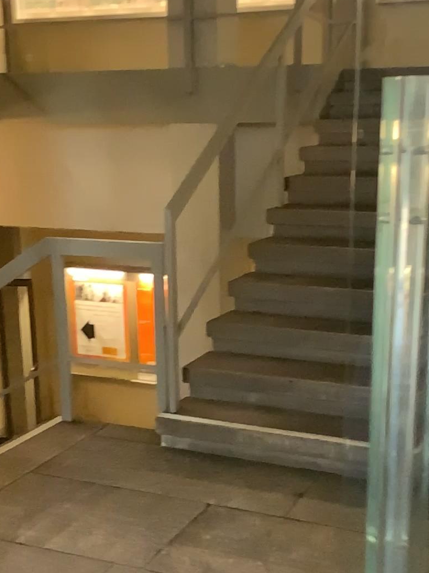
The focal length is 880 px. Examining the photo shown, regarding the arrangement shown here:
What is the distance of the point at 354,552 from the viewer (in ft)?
10.0

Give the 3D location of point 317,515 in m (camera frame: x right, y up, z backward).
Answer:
(0.40, -0.88, -3.32)

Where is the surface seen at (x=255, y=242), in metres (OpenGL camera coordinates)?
(0.23, 0.25, -5.00)

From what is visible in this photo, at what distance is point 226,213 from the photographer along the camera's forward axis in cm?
482

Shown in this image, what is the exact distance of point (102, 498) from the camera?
3.50 meters

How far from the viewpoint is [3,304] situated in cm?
444

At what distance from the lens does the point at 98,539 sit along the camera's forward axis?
10.3ft

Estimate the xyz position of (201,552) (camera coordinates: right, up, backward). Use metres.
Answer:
(-0.05, -0.94, -3.03)

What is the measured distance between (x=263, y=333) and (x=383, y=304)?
104 inches

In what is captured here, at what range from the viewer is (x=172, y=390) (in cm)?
405

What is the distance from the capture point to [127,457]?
3957mm

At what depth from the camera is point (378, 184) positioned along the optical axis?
2.04m

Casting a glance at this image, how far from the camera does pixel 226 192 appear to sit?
485cm
